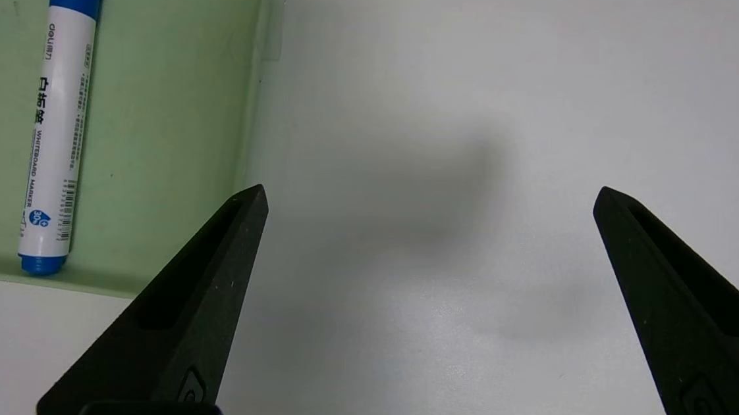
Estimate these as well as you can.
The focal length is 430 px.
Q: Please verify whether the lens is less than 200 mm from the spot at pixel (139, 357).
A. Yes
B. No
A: A. Yes
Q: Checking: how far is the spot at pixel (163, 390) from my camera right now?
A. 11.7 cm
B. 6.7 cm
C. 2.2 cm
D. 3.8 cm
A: B. 6.7 cm
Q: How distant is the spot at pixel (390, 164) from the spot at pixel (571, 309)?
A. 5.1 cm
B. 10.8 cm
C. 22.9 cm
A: B. 10.8 cm
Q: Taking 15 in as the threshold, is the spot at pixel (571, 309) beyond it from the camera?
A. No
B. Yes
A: A. No
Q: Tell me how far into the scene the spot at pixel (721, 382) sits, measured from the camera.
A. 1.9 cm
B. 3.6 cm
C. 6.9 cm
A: C. 6.9 cm
